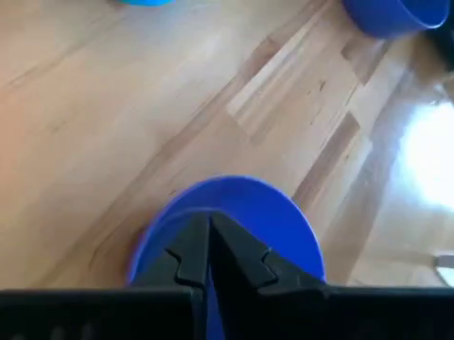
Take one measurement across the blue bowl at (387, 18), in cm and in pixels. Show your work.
Real span ≈ 9.0 cm
Edges: (353, 19), (445, 19)
Apparent span = 445 − 353 = 92 px
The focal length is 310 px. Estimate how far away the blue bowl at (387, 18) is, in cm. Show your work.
Distance from the camera = focal length × real span / apparent span = 310 × 9.0 / 92 = 30.3 cm
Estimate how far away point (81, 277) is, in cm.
16.2
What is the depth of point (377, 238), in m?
0.271
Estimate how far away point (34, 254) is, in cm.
15.4
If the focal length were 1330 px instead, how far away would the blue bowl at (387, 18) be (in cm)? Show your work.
Distance from the camera = focal length × real span / apparent span = 1330 × 9.0 / 92 = 130.1 cm
